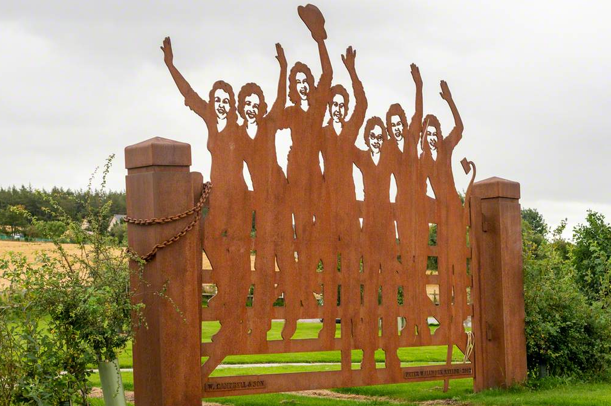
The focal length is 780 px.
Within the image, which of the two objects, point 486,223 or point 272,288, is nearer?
point 272,288

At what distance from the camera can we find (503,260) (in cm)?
990

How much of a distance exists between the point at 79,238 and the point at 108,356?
1080 millimetres

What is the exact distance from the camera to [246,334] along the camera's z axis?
770cm

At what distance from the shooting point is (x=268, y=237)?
26.1ft

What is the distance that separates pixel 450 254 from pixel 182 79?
4.01 meters

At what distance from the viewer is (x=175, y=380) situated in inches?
280

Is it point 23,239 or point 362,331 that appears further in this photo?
point 23,239

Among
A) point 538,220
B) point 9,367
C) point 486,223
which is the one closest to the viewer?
point 9,367

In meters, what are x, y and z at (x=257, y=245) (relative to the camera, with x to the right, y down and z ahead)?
(-0.49, 0.43, 7.87)

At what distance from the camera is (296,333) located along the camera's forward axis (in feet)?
62.7

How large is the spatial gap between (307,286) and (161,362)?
70.5 inches

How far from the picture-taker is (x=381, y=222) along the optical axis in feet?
29.1

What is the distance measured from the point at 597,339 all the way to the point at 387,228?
380 centimetres

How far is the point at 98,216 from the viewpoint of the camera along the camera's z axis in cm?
723

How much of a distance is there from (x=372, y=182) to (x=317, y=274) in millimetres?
1362

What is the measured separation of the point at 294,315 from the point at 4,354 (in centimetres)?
280

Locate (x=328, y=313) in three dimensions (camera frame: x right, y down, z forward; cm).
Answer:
(25, 118, 830)

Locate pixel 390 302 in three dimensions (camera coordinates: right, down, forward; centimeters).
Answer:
(97, 114, 887)

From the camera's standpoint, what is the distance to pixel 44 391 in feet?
21.5

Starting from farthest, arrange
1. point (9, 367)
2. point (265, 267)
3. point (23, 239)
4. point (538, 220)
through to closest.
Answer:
point (538, 220)
point (23, 239)
point (265, 267)
point (9, 367)

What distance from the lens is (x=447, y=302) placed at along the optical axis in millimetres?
9526
